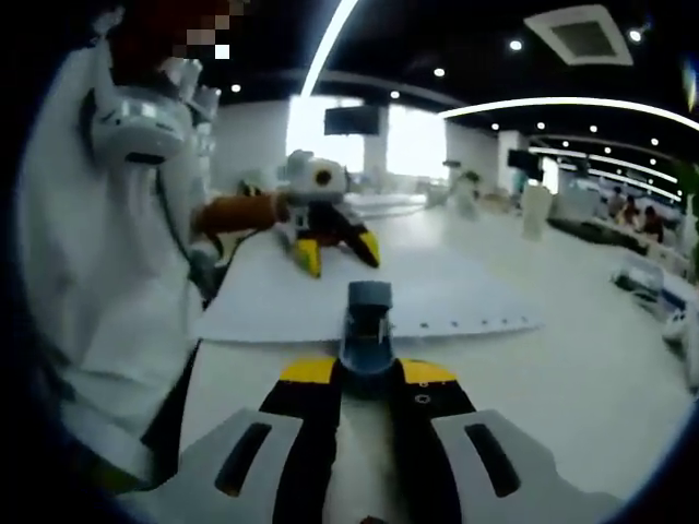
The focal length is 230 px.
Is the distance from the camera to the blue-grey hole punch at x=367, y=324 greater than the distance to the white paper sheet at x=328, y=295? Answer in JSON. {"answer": false}
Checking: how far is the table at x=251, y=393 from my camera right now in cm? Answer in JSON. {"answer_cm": 10.1}
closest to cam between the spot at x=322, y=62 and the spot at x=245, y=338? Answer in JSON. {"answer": "spot at x=245, y=338"}
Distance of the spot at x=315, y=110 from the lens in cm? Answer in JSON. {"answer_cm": 392.8}
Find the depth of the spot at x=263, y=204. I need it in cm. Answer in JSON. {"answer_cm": 41.0}
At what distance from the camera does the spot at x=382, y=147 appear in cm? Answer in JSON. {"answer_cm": 451.8}
